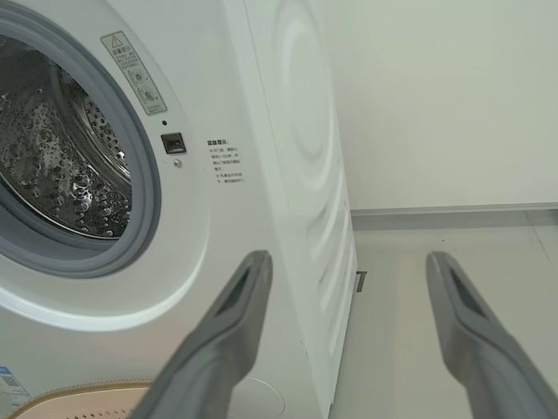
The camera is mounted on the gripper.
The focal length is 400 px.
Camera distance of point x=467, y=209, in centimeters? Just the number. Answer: 98.9
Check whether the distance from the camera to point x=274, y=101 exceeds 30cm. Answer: yes
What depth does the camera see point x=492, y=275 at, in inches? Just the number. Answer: 32.9
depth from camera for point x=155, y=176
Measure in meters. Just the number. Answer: 0.457
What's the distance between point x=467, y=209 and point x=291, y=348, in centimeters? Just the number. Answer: 70.5
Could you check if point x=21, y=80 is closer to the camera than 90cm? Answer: yes
